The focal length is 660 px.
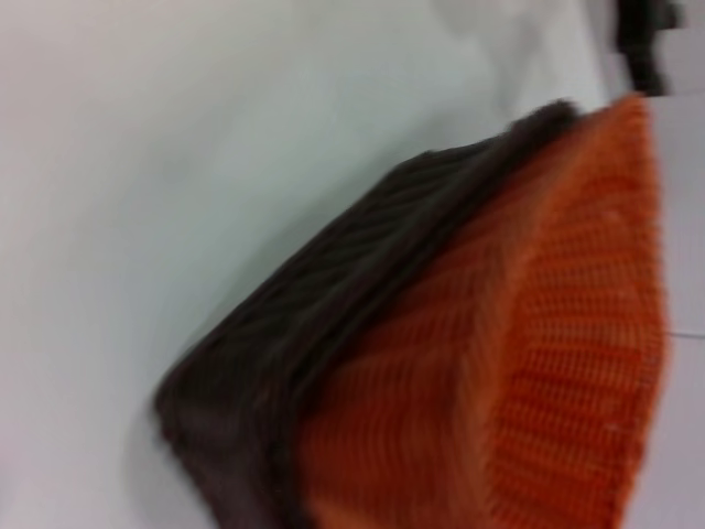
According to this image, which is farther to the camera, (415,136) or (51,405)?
(415,136)

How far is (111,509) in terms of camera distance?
27.0 cm

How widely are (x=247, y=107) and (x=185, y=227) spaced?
65 millimetres

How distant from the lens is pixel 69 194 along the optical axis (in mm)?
251

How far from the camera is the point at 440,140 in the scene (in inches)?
16.98

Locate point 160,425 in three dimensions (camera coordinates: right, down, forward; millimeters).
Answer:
(-85, 68, 285)

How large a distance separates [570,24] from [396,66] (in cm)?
25.2

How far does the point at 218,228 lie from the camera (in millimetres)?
303

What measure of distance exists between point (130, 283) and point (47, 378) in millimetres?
47

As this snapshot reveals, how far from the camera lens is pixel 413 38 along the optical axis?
0.402 meters

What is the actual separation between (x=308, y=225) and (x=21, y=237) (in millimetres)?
142

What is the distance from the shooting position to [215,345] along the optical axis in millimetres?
285

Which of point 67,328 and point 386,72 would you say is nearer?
point 67,328

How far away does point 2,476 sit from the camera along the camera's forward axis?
23.8 cm

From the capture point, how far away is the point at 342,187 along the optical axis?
36.2 centimetres

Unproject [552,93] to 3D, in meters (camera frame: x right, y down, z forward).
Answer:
(0.158, -0.143, 0.553)

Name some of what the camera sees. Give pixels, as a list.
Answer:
- brown basket (331, 298)
- orange basket (551, 342)
